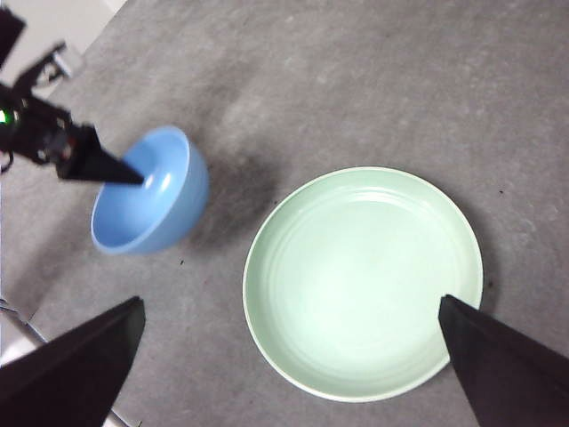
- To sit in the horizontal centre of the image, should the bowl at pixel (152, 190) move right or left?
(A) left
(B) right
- B
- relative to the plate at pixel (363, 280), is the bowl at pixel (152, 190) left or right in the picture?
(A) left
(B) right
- A
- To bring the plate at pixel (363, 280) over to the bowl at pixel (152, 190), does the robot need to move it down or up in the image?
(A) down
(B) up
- B
